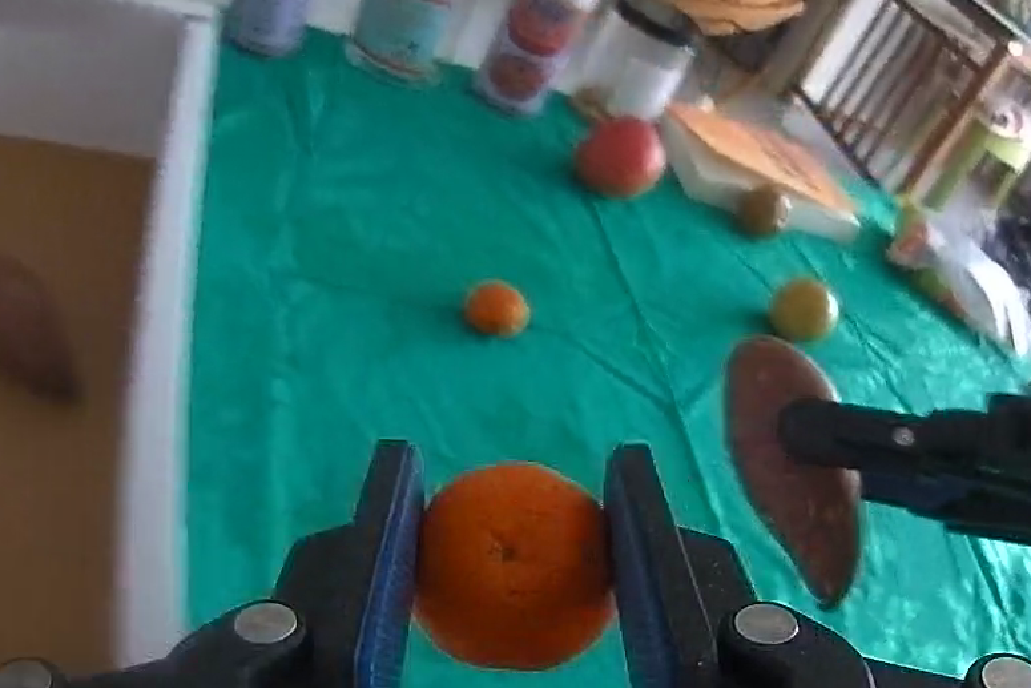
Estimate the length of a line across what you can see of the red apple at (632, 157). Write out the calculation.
Physical size ≈ 7.1 cm
Edge pixels: (574, 157), (665, 157)
Apparent size = 665 − 574 = 91 px
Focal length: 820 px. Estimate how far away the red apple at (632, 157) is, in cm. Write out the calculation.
Depth = focal length × physical size ÷ apparent size = 820 × 7.1 ÷ 91 = 64.0 cm
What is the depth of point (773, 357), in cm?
23.7
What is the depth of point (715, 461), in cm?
46.8
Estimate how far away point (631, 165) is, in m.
0.62
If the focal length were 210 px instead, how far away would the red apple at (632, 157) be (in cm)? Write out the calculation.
Depth = focal length × physical size ÷ apparent size = 210 × 7.1 ÷ 91 = 16.4 cm
